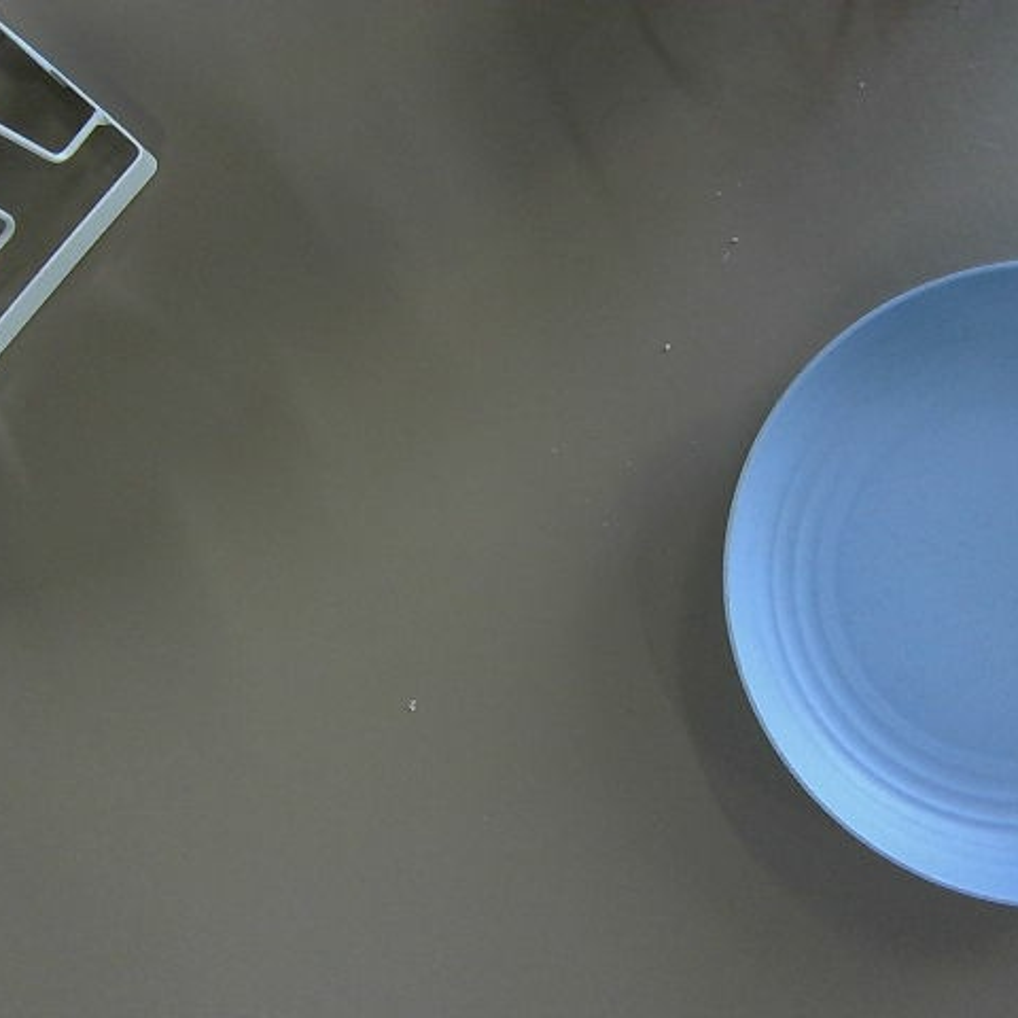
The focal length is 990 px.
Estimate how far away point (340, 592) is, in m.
0.393
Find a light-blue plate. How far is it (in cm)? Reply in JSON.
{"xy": [974, 573], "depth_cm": 36.7}
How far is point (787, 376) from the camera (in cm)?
38.1
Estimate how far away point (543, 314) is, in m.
0.390
